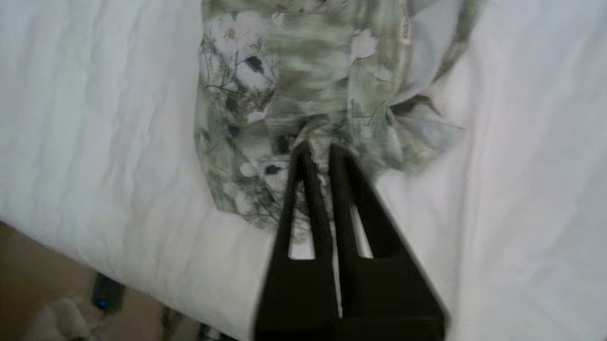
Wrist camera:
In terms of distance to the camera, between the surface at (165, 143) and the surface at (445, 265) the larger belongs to the surface at (165, 143).
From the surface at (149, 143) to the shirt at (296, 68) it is 28.1cm.
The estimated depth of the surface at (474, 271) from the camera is 44.5cm.
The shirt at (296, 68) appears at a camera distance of 40.0cm.
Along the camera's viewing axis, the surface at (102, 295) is 133.3cm out.
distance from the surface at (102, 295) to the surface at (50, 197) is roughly 92.0cm
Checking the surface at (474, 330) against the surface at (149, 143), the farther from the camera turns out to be the surface at (149, 143).
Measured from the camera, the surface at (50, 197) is 60.2cm away.
